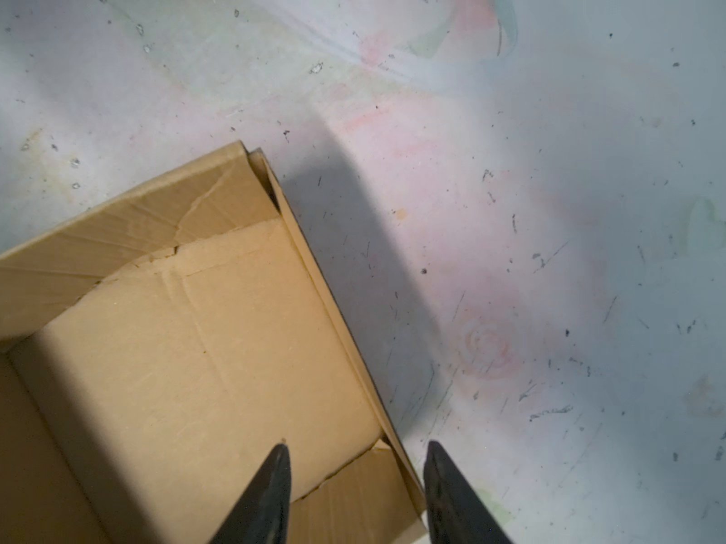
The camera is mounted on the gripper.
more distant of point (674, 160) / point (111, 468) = point (674, 160)
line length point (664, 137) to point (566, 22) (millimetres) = 92
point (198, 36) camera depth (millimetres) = 161
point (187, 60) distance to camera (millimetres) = 160
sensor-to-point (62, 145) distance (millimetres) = 150
